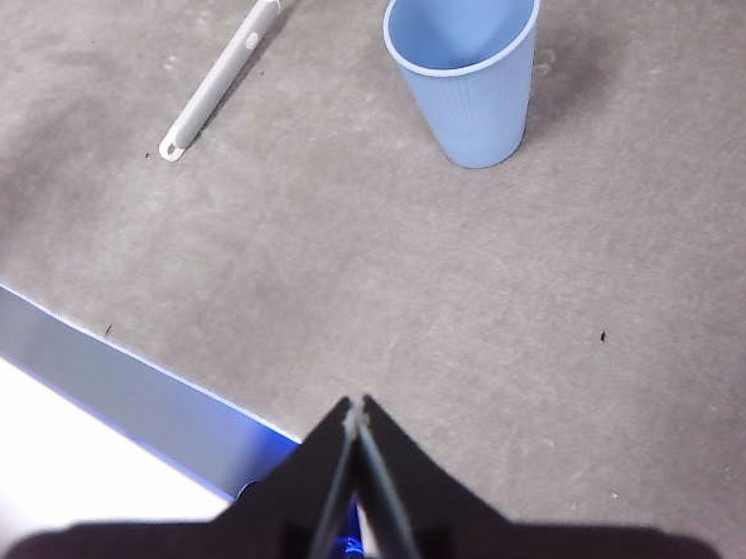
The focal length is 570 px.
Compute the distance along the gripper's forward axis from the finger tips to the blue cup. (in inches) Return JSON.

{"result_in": 11.0}

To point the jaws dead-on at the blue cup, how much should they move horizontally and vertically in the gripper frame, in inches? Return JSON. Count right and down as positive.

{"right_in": 2.6, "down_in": -3.5}

